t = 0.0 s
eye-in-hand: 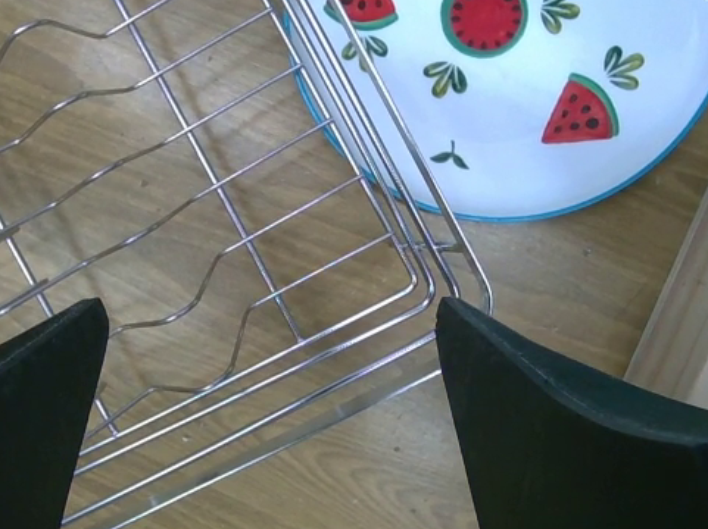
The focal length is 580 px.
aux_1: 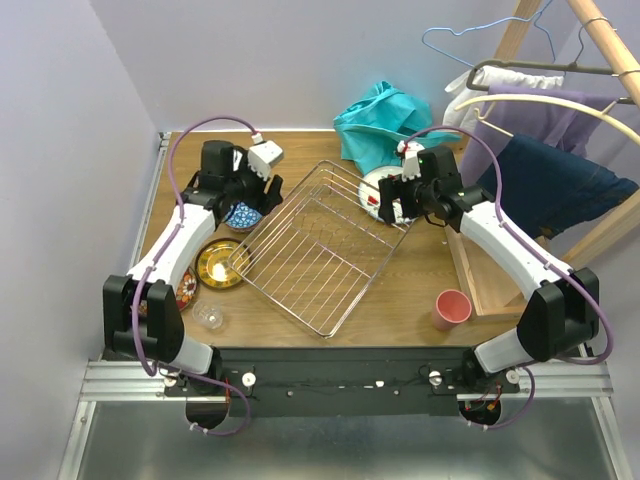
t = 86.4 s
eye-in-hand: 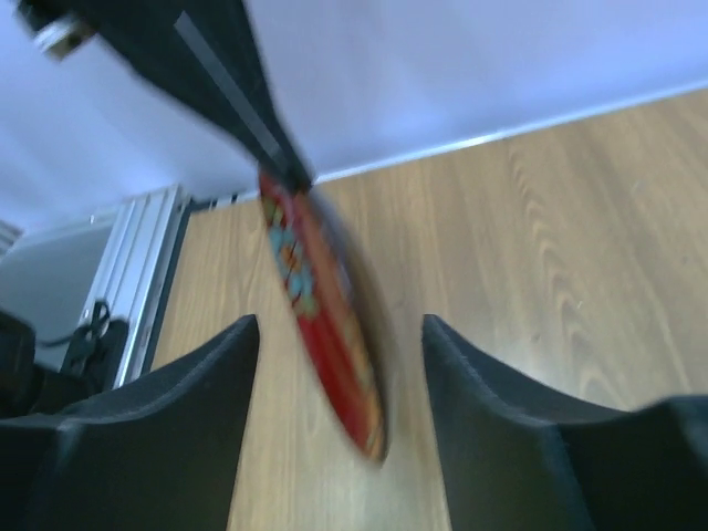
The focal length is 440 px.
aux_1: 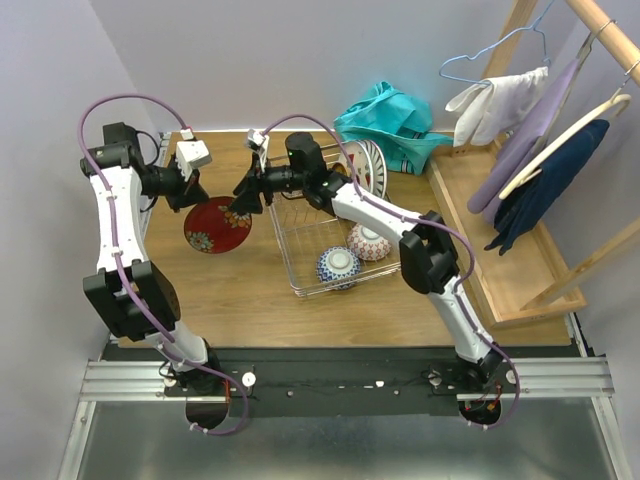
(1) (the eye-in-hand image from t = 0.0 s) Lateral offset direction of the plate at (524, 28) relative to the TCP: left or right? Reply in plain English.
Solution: Should be right.
